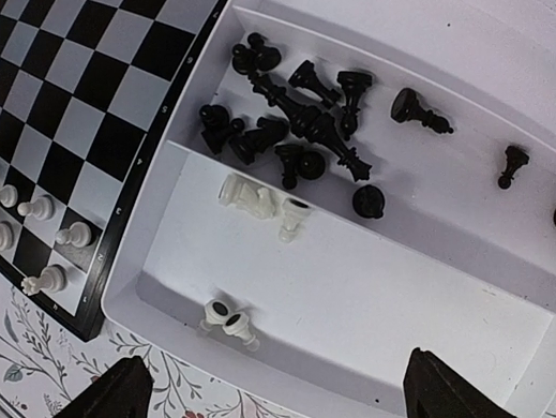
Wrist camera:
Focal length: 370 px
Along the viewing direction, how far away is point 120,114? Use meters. 0.197 meters
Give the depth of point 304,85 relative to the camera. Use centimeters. 19.0 centimeters
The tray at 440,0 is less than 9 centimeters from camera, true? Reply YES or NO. NO
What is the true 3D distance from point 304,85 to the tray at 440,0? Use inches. 4.3 inches
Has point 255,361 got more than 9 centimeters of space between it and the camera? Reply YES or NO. YES
